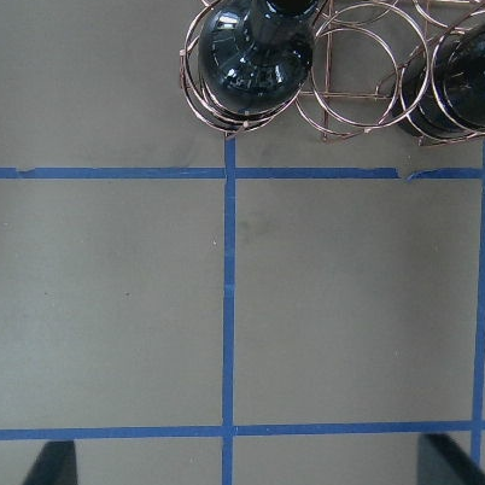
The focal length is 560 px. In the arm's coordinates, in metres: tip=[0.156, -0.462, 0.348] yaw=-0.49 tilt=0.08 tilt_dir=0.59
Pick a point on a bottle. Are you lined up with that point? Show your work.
Bottle: at (256, 38)
Where the gripper would land: (203, 296)
Offset right in the picture ≈ 0.023 m
Offset up in the picture ≈ 0.161 m
Picture right, in the arm's axes = (cos(yaw), sin(yaw)) = (cos(-0.49), sin(-0.49)) = (0.882, -0.471)
Picture up, in the arm's axes = (-sin(yaw), cos(yaw)) = (0.471, 0.882)
Move = offset right × picture right + offset up × picture up = 0.023 × (0.882, -0.471) + 0.161 × (0.471, 0.882) = (0.096, 0.131) m
Target = tip + move = (0.156, -0.462) + (0.096, 0.131) = (0.252, -0.331) m
Distance to move = √(0.096² + 0.131²) = 0.162 m
Lined up (within 0.02 m)? 0.162 ≥ 0.02, so no
